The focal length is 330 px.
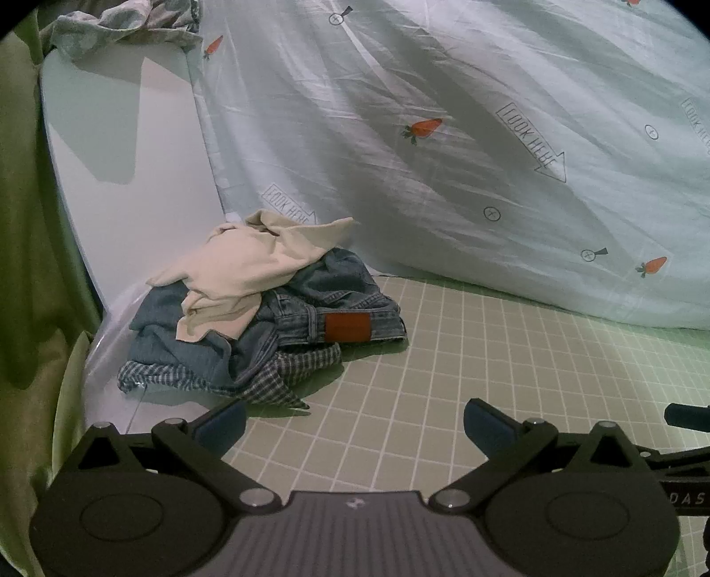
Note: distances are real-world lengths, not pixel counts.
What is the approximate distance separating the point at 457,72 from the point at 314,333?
462 mm

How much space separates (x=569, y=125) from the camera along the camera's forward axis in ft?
1.220

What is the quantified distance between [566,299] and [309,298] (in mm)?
477

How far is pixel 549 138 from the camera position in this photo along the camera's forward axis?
396mm

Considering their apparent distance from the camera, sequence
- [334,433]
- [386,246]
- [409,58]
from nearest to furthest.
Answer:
[334,433] < [409,58] < [386,246]

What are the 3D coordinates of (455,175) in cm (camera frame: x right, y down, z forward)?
(16.3, -23.9, 50.0)

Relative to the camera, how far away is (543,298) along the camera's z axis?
56.3 cm

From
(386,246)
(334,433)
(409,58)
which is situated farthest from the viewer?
(386,246)

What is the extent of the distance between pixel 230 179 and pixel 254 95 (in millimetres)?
211

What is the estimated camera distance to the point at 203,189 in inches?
25.99

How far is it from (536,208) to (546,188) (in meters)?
0.040

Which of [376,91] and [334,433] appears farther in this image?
[376,91]

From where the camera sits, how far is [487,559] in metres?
0.040

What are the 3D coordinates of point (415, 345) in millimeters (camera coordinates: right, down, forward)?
(84, 41, 483)

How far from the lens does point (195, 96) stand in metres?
0.586

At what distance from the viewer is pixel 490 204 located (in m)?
0.504

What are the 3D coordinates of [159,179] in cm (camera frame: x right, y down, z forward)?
(-40.3, -27.9, 53.1)

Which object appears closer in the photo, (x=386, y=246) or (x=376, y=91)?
(x=376, y=91)

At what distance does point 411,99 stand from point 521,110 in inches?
7.15

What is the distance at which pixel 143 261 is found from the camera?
512 mm

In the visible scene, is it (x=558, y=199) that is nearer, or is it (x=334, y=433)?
(x=334, y=433)

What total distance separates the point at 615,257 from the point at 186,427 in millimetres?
639

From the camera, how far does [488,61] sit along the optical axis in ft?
1.208
